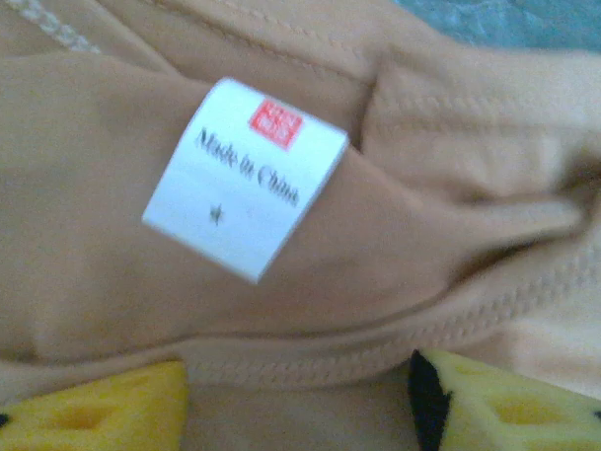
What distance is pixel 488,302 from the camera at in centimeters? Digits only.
9.7

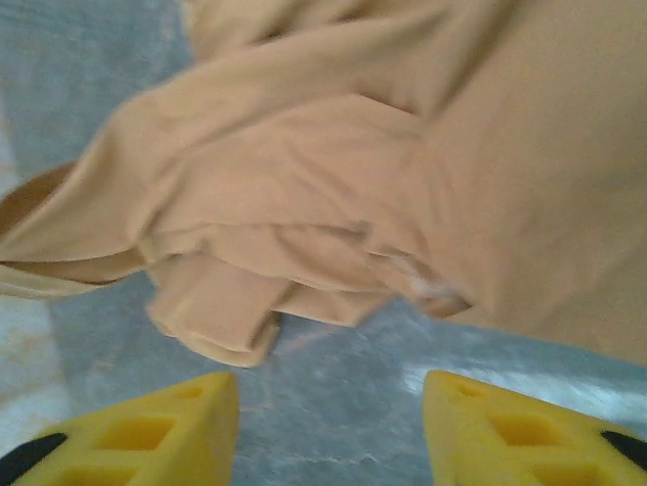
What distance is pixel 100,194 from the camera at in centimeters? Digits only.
30.5

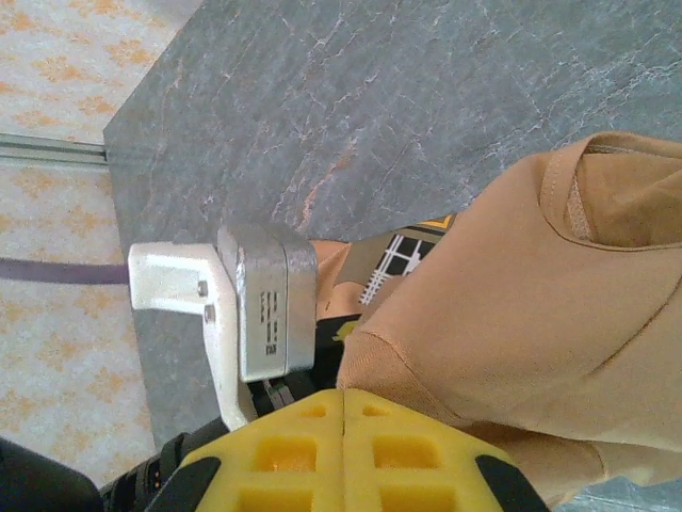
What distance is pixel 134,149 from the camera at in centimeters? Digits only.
62.1

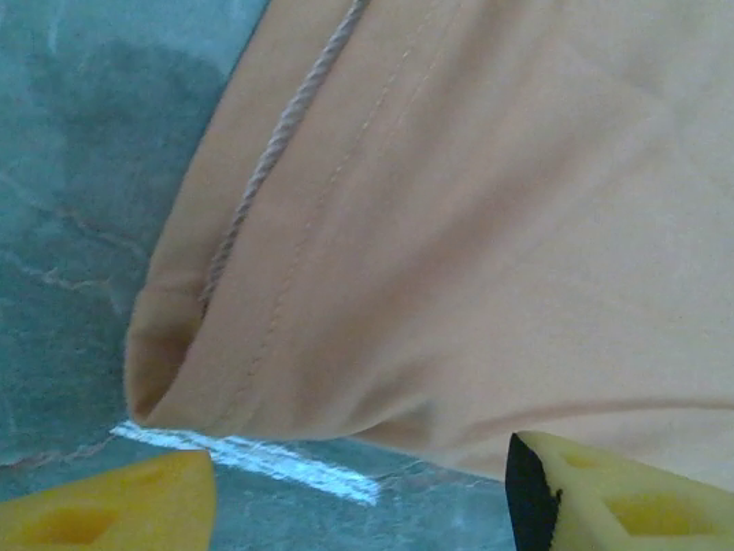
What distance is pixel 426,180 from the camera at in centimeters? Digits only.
11.8

